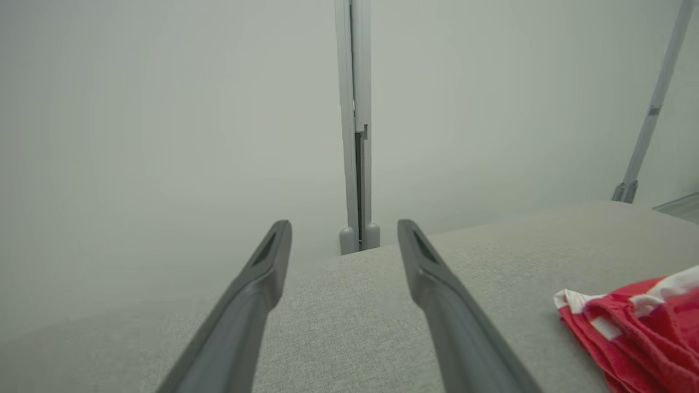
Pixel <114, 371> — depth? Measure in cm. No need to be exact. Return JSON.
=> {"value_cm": 24}
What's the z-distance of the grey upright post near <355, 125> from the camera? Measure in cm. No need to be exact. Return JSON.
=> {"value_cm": 63}
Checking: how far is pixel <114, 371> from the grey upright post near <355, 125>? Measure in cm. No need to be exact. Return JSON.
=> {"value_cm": 58}
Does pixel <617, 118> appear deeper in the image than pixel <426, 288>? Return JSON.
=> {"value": true}
